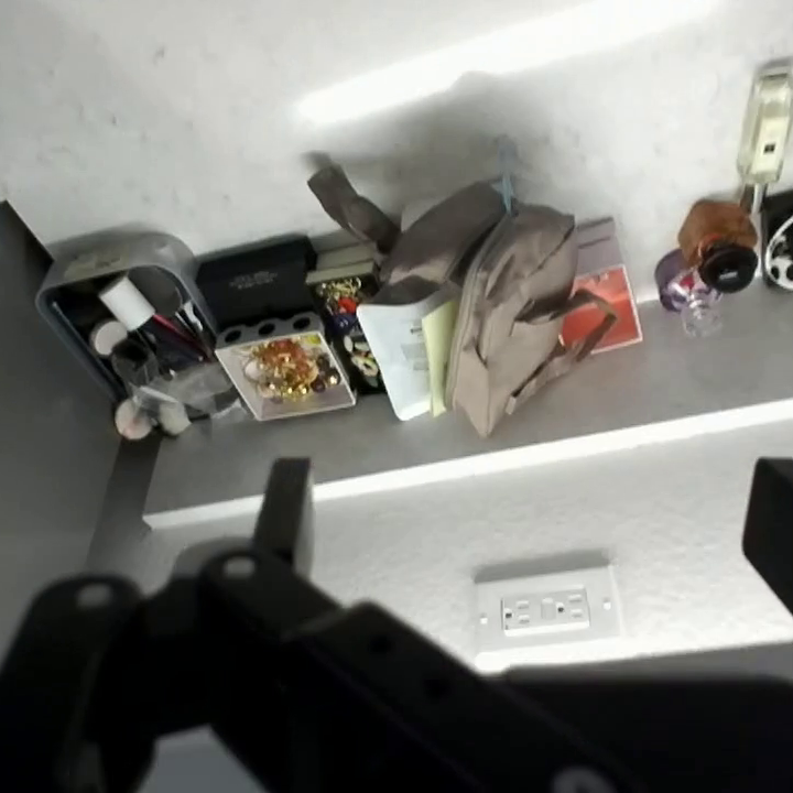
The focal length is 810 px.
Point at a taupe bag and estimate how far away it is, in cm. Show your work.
Location: (513, 356)
Edge pixels: (450, 197), (548, 382)
Span in pixels = sqrt((548 - 450)**2 + (382 - 197)**2) = 209 px
Actual span ~ 19.6 cm
Distance from the camera = focal length * actual span / span in pixels = 810 * 19.6 / 209 = 76.0 cm
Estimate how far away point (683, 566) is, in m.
0.636
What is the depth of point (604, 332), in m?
0.751
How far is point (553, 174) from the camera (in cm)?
74.0
